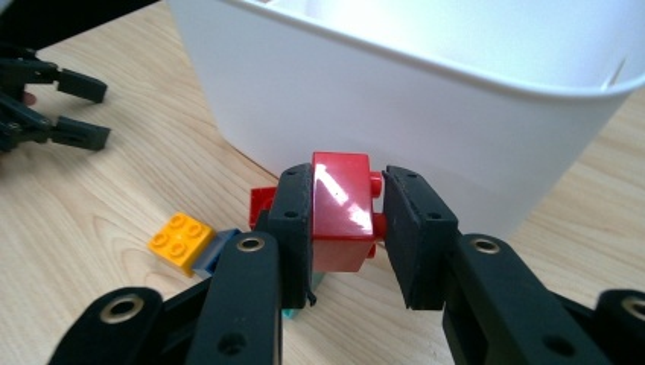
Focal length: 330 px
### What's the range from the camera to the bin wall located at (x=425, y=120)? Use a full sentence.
Seen from the camera, the bin wall located at (x=425, y=120) lies at a depth of 12.6 centimetres.

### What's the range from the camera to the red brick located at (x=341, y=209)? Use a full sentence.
Seen from the camera, the red brick located at (x=341, y=209) lies at a depth of 10.0 centimetres.

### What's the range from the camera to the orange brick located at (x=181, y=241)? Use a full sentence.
Seen from the camera, the orange brick located at (x=181, y=241) lies at a depth of 21.4 centimetres.

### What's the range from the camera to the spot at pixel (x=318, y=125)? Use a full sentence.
Seen from the camera, the spot at pixel (x=318, y=125) lies at a depth of 17.3 centimetres.

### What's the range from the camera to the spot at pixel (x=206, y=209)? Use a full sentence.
Seen from the camera, the spot at pixel (x=206, y=209) lies at a depth of 25.7 centimetres.

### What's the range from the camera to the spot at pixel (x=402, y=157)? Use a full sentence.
Seen from the camera, the spot at pixel (x=402, y=157) lies at a depth of 14.8 centimetres.

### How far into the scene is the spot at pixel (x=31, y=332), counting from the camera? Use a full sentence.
From the lens, the spot at pixel (x=31, y=332) is about 20.3 centimetres away.

